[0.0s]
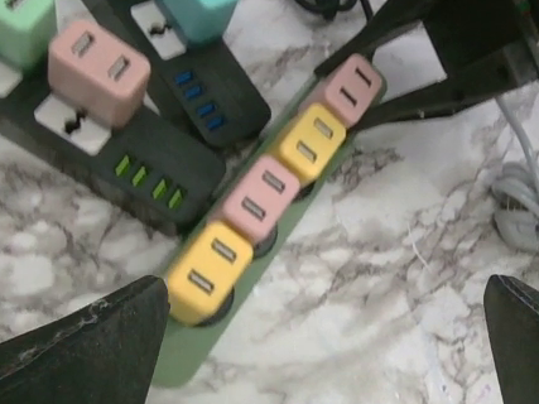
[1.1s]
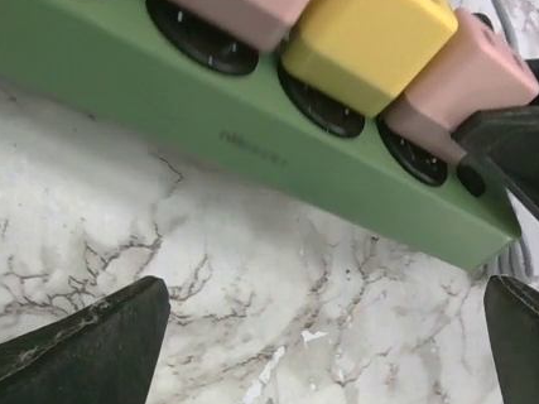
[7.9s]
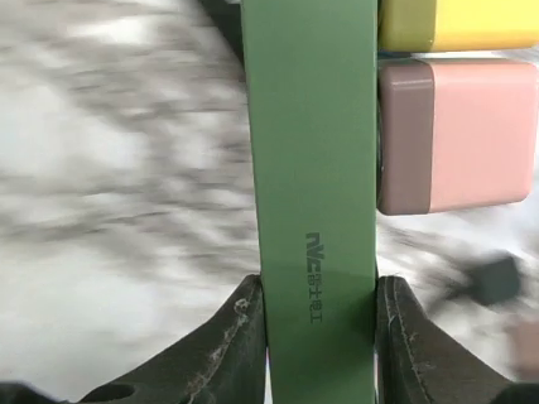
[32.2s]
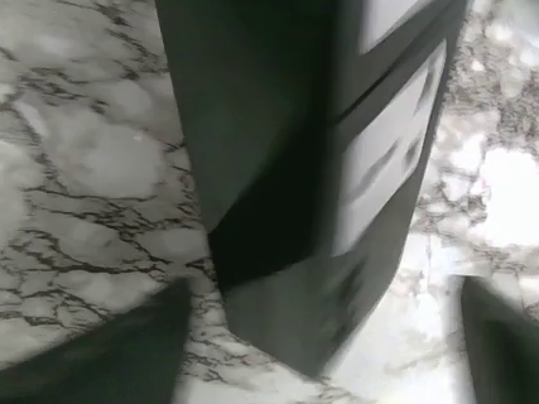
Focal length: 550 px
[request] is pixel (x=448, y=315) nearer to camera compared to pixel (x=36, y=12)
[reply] no
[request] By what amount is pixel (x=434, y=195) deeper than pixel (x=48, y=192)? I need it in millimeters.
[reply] 41
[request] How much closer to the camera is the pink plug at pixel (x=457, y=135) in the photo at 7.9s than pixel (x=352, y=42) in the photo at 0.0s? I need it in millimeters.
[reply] 175
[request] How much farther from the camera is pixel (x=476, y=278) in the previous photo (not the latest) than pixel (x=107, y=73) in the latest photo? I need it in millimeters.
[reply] 210
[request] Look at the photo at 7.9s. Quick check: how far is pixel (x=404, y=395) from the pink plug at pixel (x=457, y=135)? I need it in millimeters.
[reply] 89
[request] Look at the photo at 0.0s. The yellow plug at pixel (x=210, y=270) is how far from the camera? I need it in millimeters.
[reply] 258
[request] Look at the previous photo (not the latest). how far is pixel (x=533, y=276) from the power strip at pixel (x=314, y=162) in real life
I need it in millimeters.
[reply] 370
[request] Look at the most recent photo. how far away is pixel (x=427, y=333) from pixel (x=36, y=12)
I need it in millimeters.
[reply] 170
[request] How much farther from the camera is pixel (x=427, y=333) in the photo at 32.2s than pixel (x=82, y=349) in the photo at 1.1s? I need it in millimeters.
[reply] 106
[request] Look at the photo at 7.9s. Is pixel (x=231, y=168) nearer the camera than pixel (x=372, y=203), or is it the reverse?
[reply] pixel (x=372, y=203)
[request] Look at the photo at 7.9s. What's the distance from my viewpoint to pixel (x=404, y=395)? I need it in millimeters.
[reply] 70
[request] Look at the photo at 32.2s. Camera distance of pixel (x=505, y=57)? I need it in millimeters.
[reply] 198
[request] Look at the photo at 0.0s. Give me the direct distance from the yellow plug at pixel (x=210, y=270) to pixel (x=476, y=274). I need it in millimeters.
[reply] 236
